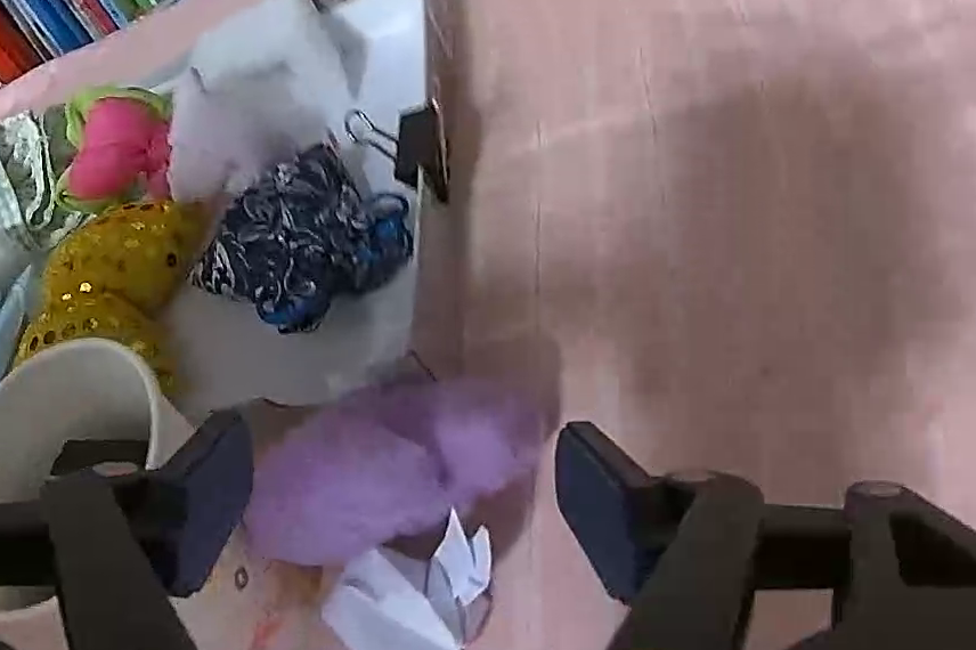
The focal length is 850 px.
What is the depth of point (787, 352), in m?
0.21
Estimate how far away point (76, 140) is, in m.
0.36
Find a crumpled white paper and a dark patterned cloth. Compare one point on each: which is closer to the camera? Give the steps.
Crumpled white paper: pixel (415, 585), depth ≈ 19.2 cm
Dark patterned cloth: pixel (301, 243), depth ≈ 28.5 cm
Compare the depths: 19.2 < 28.5
Answer: crumpled white paper
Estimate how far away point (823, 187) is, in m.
0.24
